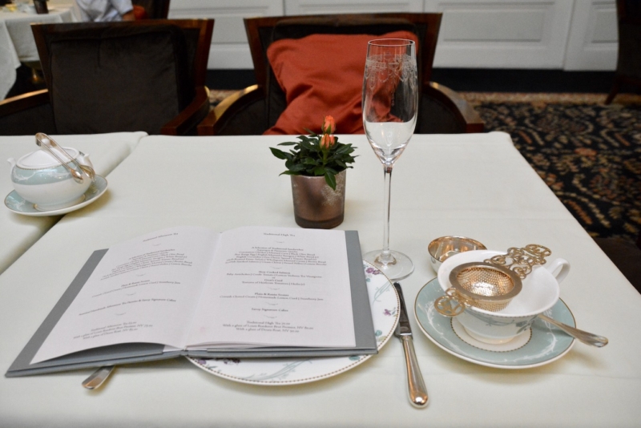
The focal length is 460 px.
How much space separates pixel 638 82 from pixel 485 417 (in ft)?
9.35

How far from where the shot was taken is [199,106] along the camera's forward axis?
1391 millimetres

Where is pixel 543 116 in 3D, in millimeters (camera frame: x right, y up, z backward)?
(1299, 567, -2686)

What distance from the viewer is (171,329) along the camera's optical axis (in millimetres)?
427

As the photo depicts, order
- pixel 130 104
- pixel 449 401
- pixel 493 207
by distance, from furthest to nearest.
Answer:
1. pixel 130 104
2. pixel 493 207
3. pixel 449 401

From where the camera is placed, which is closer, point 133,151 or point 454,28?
point 133,151

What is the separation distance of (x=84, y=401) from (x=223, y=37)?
3772 millimetres

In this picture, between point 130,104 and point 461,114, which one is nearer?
point 461,114

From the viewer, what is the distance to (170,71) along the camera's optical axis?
1.50 m

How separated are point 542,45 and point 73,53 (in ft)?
10.6

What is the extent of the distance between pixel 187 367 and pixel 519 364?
0.29 metres

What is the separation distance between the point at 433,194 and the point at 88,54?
4.36 ft

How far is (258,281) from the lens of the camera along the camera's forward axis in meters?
0.48

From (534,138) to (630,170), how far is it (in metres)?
0.49

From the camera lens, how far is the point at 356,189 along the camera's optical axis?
2.51 feet

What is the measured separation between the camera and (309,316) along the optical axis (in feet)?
1.45

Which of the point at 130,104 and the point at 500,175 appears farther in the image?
the point at 130,104

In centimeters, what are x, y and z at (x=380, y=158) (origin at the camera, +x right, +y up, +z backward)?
(7, 7, -56)

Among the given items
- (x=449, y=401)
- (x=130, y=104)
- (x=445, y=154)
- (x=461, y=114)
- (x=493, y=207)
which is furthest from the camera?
(x=130, y=104)

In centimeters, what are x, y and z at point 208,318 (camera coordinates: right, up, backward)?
(-11, -10, -44)

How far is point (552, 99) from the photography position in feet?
9.68

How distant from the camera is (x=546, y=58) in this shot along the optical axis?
3488mm

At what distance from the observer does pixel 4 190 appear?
0.79 m
